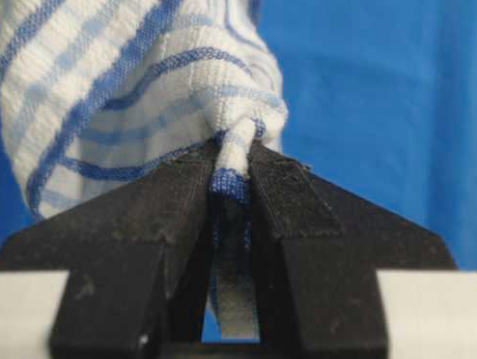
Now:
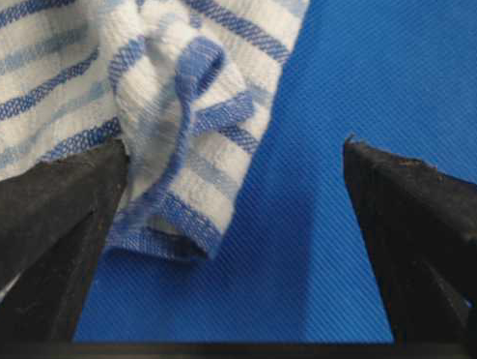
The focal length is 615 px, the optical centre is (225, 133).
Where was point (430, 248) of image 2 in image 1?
on the gripper
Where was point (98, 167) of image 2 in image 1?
on the gripper
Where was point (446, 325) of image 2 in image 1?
on the gripper
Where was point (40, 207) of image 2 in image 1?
on the gripper
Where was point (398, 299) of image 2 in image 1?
on the gripper
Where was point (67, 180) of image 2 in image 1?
on the gripper
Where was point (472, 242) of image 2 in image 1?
on the gripper
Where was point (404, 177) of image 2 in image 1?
on the gripper
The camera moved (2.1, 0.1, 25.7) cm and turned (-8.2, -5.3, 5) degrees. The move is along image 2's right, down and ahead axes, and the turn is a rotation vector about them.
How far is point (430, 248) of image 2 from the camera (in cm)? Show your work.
Match in image 1: it moves with the camera, so can't triangulate
Depth by eye: about 10.7 cm
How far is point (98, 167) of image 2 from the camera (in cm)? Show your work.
Match in image 1: it moves with the camera, so can't triangulate
Depth by eye: about 14.3 cm
